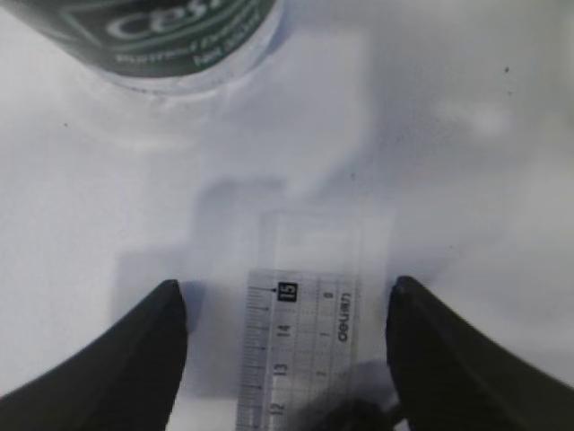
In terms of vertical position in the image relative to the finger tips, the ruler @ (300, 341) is further down.
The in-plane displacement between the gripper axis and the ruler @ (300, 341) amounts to 0.2in right and 0.6in down.
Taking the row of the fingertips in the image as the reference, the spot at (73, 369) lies below it.
